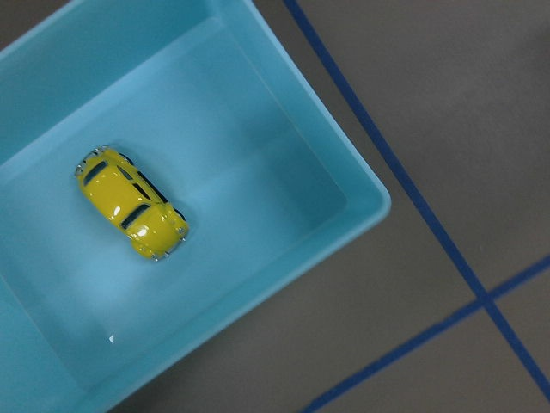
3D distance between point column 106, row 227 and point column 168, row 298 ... 3.4 inches
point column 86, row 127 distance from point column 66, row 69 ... 2.5 inches
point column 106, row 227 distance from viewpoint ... 14.4 inches
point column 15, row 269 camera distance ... 14.5 inches
